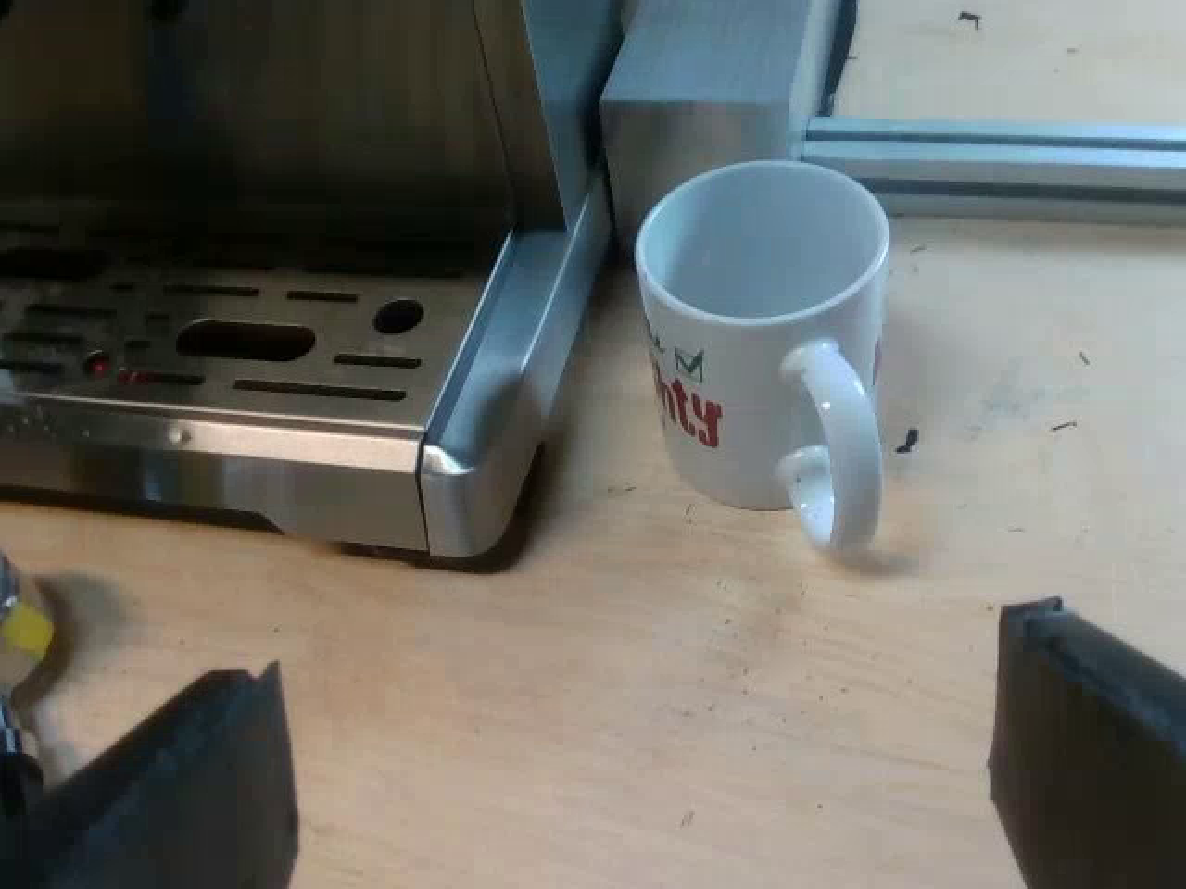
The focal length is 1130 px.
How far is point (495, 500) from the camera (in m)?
0.393
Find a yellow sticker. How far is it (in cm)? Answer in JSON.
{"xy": [26, 628], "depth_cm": 39.1}
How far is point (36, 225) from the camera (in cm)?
49.4
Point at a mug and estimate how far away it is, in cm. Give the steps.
Position in the image: (760, 258)
Opposite edges: (754, 507), (765, 161)
Span in the image = sqrt((765 - 754)^2 + (507 - 161)^2) = 346 px
Real span ≈ 12.1 cm
Distance from the camera = focal length * real span / span in the image = 1130 * 12.1 / 346 = 39.5 cm
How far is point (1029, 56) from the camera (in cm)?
56.8
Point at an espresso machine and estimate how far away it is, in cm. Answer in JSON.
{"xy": [306, 226], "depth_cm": 46.6}
